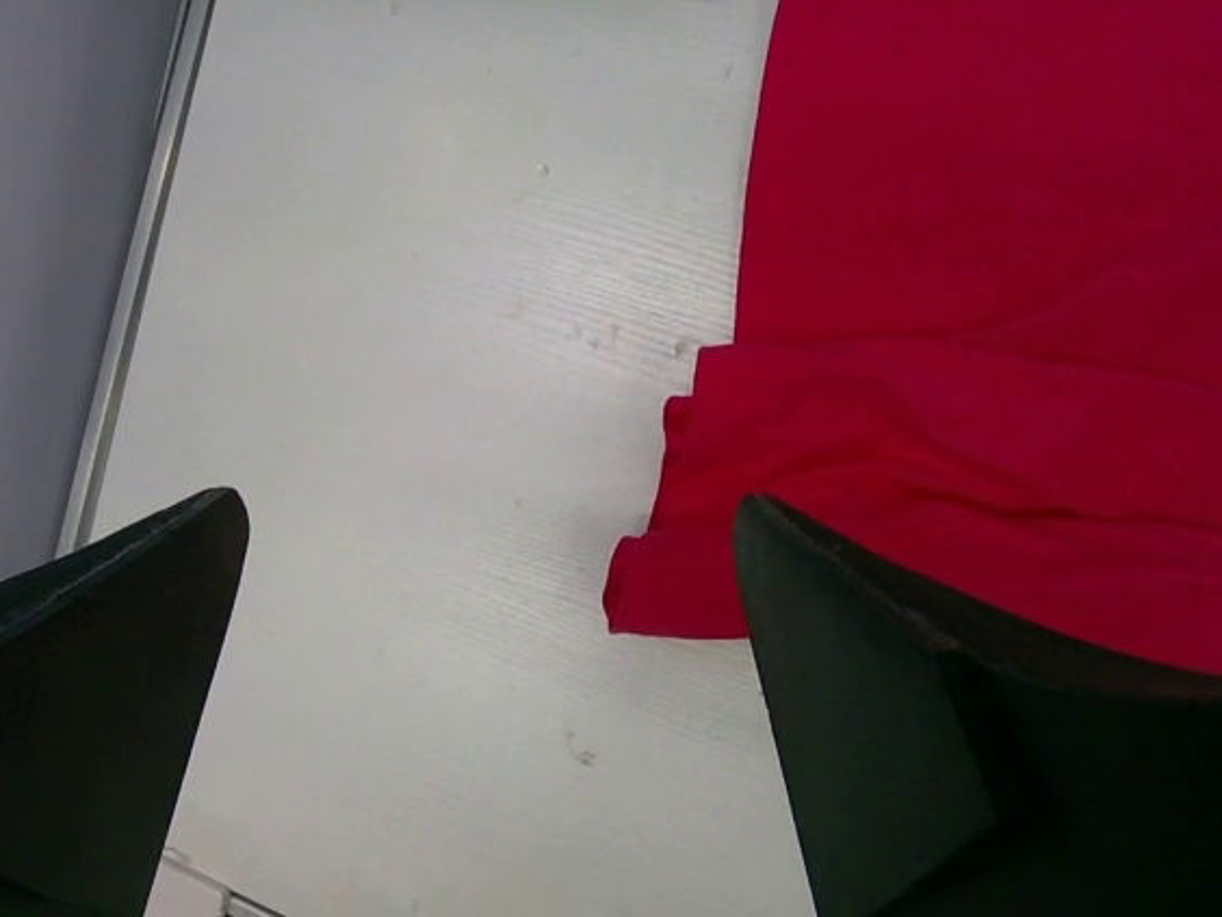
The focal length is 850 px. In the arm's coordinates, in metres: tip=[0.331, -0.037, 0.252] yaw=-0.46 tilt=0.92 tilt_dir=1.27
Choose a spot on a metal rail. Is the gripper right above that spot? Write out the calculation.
Metal rail: pixel (139, 246)
Spot straight below the gripper: (618, 461)
Offset right in the picture ≈ -0.261 m
Offset up in the picture ≈ 0.113 m
Picture right, in the arm's axes = (cos(yaw), sin(yaw)) = (cos(-0.46), sin(-0.46)) = (0.896, -0.444)
Picture up, in the arm's axes = (-sin(yaw), cos(yaw)) = (0.444, 0.896)
Move = offset right * picture right + offset up * picture up = -0.261 * (0.896, -0.444) + 0.113 * (0.444, 0.896) = (-0.184, 0.217) m
Target = tip + move = (0.331, -0.037) + (-0.184, 0.217) = (0.147, 0.180) m
Distance to move = sqrt((-0.184)^2 + 0.217^2) = 0.285 m
Lined up (within 0.02 m)? 0.285 >= 0.02, so no
